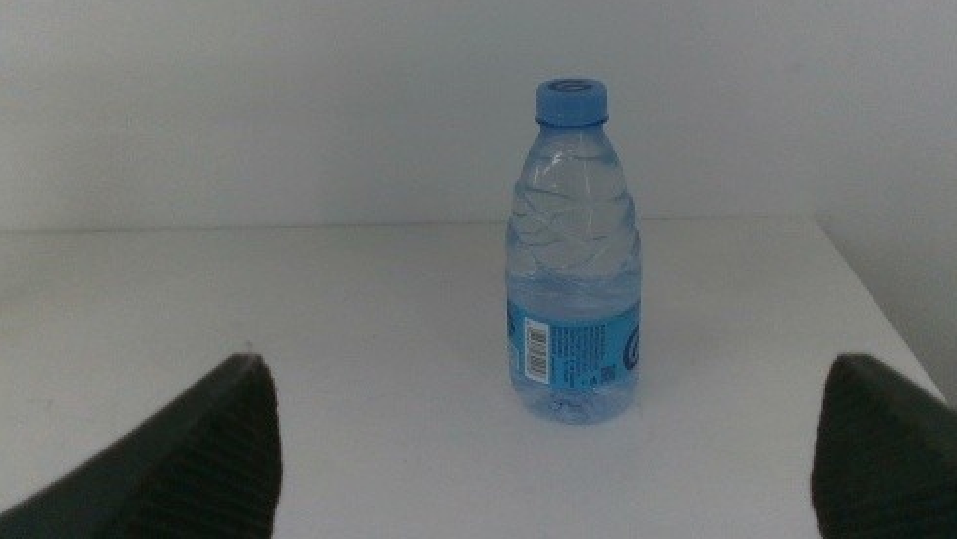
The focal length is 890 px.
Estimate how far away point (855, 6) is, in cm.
57.5
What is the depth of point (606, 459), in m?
0.400
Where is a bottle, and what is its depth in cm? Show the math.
Location: (572, 242)
Opposite edges: (572, 79), (572, 421)
Size in the image = 421 - 79 = 342 px
Real size: about 16.1 cm
Depth = focal length * real size / size in the image = 890 * 16.1 / 342 = 41.9 cm
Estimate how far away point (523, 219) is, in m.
0.403
